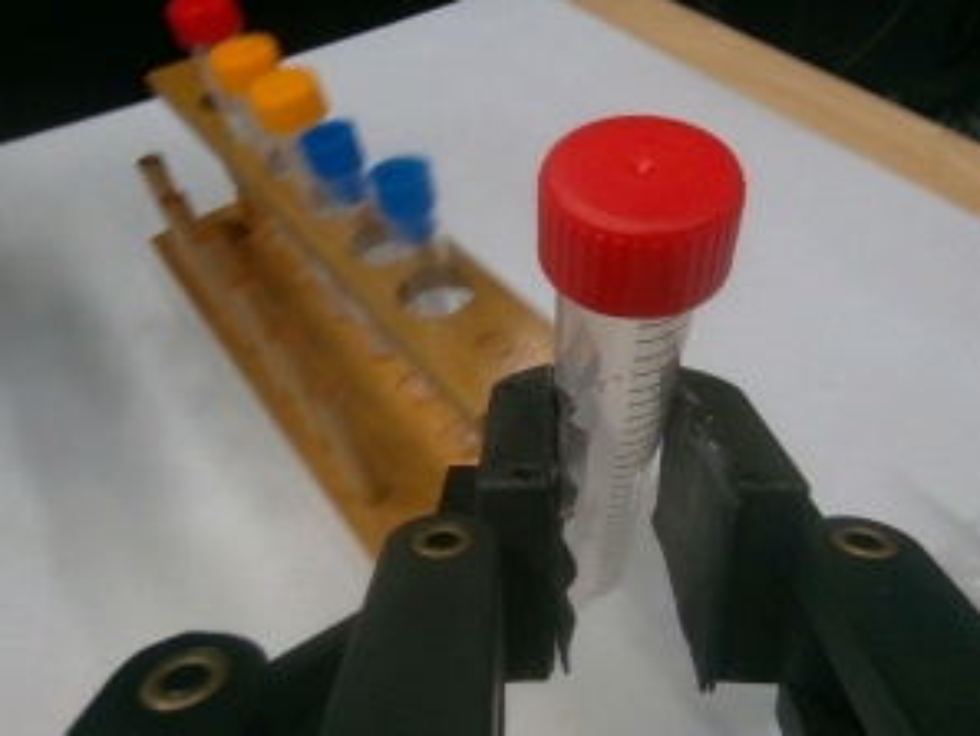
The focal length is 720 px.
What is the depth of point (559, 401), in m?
0.087
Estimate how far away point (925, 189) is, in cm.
37.4
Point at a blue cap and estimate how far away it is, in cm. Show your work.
Position in the image: (404, 179)
Endpoints: (397, 161), (417, 241)
Apparent span = √((417 - 397)² + (241 - 161)²) = 82 px
True span ≈ 2.1 cm
Depth = focal length · true span / apparent span = 720 · 2.1 / 82 = 18.4 cm
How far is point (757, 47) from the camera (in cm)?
52.5
